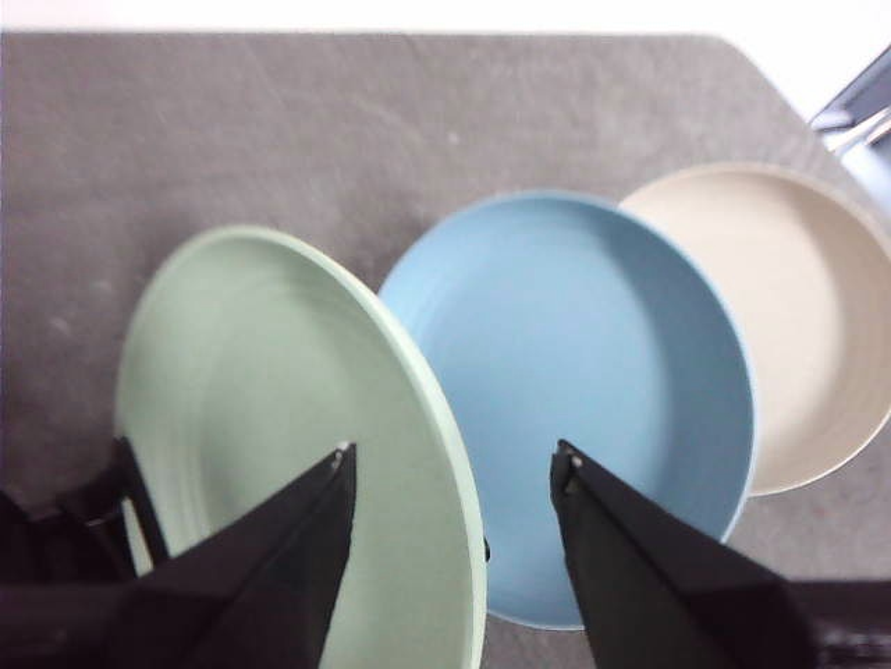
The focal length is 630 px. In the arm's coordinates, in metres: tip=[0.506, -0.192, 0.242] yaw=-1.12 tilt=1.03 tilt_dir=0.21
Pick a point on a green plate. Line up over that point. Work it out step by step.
Green plate: pixel (265, 358)
Where the gripper would land: (289, 653)
Offset right in the image ~ -0.040 m
Offset up in the image ~ 0.084 m
Image right, in the arm's axes = (cos(yaw), sin(yaw)) = (cos(-1.12), sin(-1.12)) = (0.436, -0.900)
Image up, in the arm's axes = (-sin(yaw), cos(yaw)) = (0.900, 0.436)
Move = offset right * image right + offset up * image up = -0.040 * (0.436, -0.900) + 0.084 * (0.900, 0.436) = (0.058, 0.073) m
Goal = tip + move = (0.506, -0.192) + (0.058, 0.073) = (0.564, -0.119) m
Distance to move = sqrt(0.058**2 + 0.073**2) = 0.093 m
Lined up already (within 0.02 m)? 0.093 >= 0.02, so no
